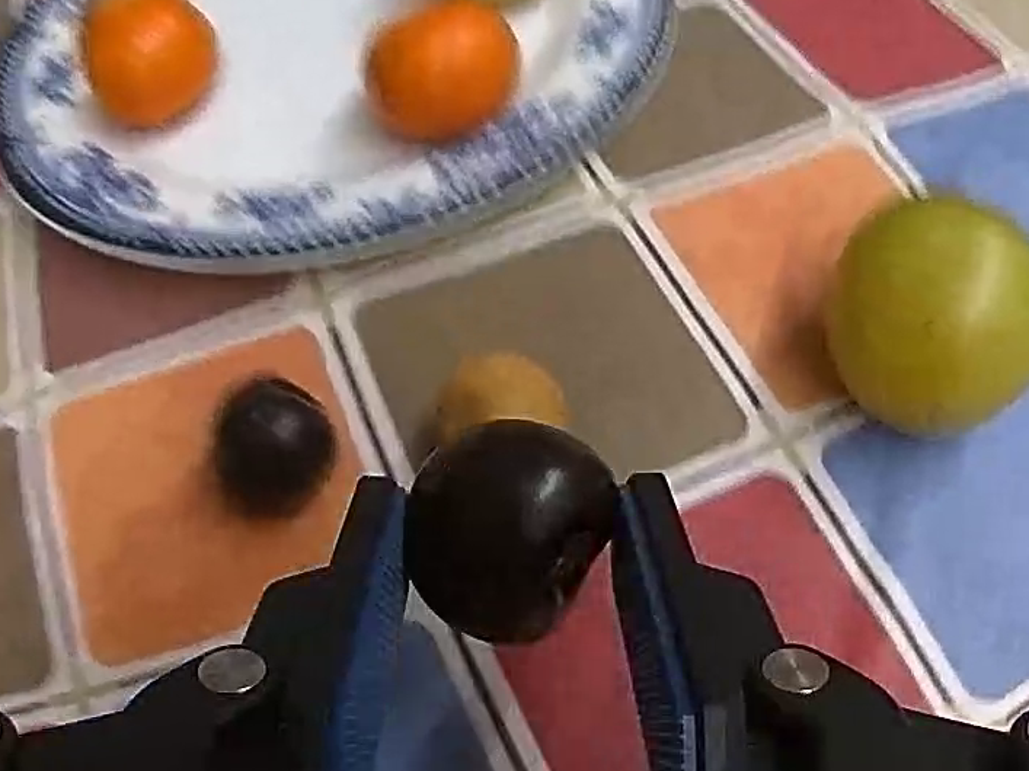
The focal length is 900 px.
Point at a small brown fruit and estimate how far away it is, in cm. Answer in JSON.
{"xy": [498, 393], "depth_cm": 16.3}
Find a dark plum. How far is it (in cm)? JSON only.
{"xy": [510, 527], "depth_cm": 10.9}
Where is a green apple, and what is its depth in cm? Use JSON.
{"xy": [942, 310], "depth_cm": 15.1}
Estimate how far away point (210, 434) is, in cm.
18.6
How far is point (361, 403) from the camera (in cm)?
19.1
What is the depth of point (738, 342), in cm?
19.6
